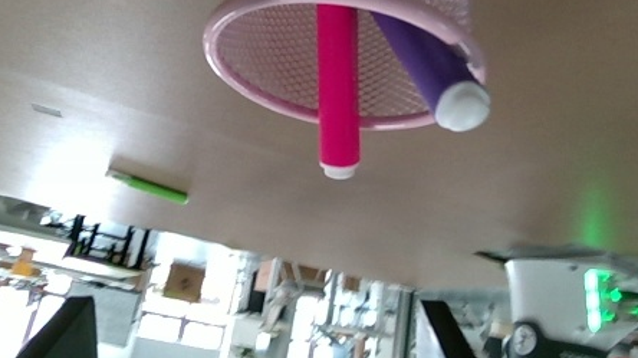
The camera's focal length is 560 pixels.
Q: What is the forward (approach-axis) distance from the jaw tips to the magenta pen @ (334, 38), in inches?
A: I'd say 1.2 in.
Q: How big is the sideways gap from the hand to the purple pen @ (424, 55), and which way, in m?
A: 0.045 m right, roughly.
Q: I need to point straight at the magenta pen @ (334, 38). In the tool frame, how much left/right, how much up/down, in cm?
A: The gripper should go 2.3 cm right and 8.1 cm up.
